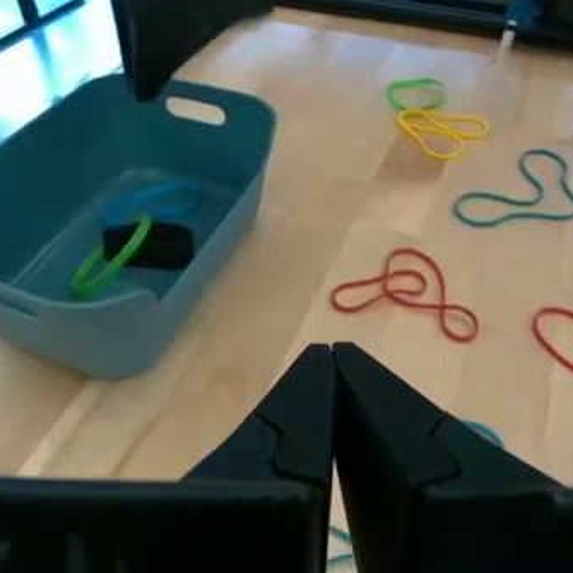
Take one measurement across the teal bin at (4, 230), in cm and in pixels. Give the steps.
Actual size ≈ 15.1 cm
Opposite edges: (12, 135), (213, 277)
Size in the image = √((213 − 12)² + (277 − 135)²) = 246 px
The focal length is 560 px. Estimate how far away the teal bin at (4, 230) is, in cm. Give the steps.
Distance = focal length × actual size ÷ size in the image = 560 × 15.1 ÷ 246 = 34.4 cm
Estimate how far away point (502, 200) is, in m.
0.418
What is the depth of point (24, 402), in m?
0.298
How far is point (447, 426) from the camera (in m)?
0.070
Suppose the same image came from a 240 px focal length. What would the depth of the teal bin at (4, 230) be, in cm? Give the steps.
Distance = focal length × actual size ÷ size in the image = 240 × 15.1 ÷ 246 = 14.7 cm
